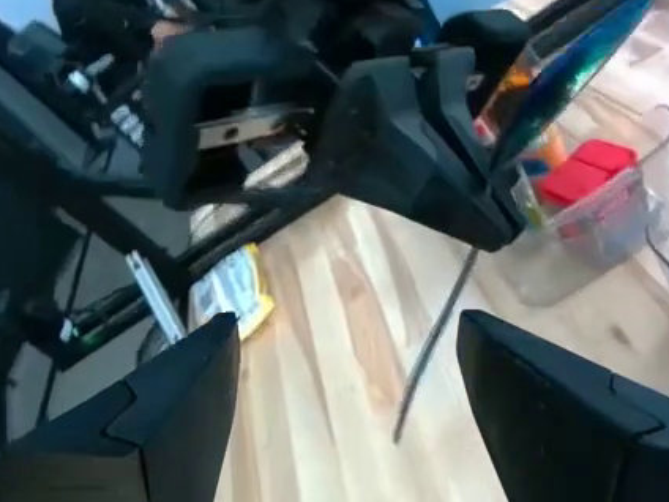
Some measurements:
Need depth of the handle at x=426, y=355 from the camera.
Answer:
48.8 centimeters
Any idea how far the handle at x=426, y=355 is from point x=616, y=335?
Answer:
15.8 centimeters
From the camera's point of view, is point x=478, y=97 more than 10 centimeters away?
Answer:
yes
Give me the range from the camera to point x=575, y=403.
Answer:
7.6 centimeters
